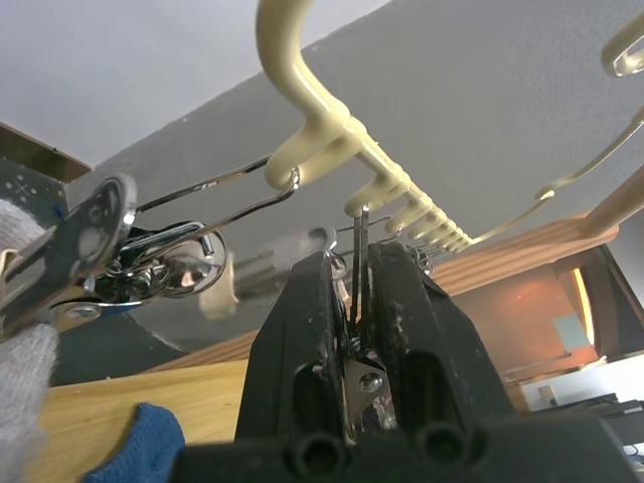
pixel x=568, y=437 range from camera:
4.8 cm
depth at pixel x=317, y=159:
9.9 cm
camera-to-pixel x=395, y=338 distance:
6.6 cm
